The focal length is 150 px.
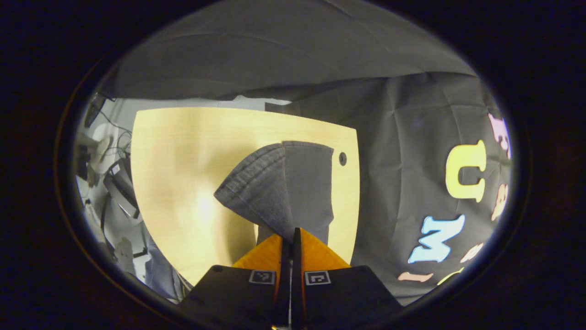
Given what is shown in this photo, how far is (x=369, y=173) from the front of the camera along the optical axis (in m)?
0.889

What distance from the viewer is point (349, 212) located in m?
0.721

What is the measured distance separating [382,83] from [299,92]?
0.752m

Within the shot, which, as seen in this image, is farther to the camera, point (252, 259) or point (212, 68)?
point (212, 68)

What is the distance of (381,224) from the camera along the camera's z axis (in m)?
0.788

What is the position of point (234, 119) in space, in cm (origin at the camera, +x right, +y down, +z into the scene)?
(-15.5, -14.4, 35.6)

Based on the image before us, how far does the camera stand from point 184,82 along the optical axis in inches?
26.27

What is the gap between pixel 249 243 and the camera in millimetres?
372

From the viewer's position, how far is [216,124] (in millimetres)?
327

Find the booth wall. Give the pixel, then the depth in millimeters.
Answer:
(403, 147), 709 millimeters

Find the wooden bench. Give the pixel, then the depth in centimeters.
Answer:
(183, 151), 27.6 centimeters

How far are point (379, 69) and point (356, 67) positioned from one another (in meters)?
0.172

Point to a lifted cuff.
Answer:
(261,187)

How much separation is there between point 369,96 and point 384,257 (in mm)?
1356

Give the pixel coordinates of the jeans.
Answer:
(284, 187)

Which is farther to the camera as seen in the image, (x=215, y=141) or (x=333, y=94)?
(x=333, y=94)

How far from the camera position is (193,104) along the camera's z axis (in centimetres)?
102.1

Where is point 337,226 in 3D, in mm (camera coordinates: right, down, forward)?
(227, 340, 650)

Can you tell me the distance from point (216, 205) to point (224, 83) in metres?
1.030

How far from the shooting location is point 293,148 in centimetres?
47.1
